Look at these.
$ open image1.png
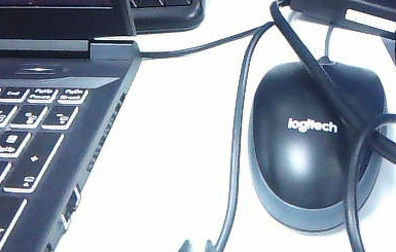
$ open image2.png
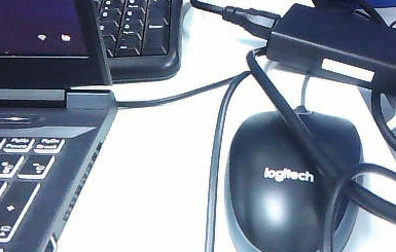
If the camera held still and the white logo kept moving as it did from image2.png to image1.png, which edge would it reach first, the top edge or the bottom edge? The top edge.
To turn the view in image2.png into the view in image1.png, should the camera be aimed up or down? Down.
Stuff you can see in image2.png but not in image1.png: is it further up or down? Up.
